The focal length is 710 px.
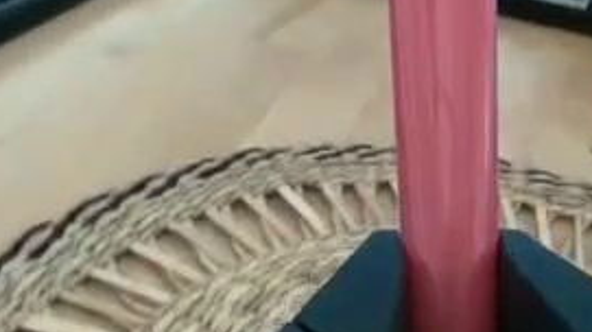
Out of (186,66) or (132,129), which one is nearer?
(132,129)

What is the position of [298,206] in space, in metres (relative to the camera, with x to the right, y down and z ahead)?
(0.002, 0.017, 0.307)

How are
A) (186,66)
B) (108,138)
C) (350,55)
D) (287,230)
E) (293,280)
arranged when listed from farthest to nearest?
1. (350,55)
2. (186,66)
3. (108,138)
4. (287,230)
5. (293,280)

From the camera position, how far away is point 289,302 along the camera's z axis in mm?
260

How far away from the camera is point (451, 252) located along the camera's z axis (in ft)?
0.31

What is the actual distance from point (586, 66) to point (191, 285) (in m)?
0.34

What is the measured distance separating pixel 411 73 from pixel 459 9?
0.01 meters

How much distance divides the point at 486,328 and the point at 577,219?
24.7 centimetres

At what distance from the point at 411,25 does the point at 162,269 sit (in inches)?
7.60

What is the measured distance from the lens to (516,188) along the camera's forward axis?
1.093ft

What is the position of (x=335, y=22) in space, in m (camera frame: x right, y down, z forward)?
(0.029, -0.102, 0.500)

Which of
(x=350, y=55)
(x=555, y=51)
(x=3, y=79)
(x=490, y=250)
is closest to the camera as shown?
(x=490, y=250)

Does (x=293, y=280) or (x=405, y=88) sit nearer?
(x=405, y=88)

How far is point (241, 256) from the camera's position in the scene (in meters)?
0.28

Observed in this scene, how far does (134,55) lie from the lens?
424 mm

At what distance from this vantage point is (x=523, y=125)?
39.8cm

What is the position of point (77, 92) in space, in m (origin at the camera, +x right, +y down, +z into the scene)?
(-0.112, -0.038, 0.380)

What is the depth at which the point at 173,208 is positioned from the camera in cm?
29.9

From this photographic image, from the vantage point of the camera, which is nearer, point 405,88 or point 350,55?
point 405,88

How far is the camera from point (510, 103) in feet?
1.38

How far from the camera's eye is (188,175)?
1.040 ft

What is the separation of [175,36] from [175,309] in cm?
23.9

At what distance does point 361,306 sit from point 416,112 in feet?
0.10
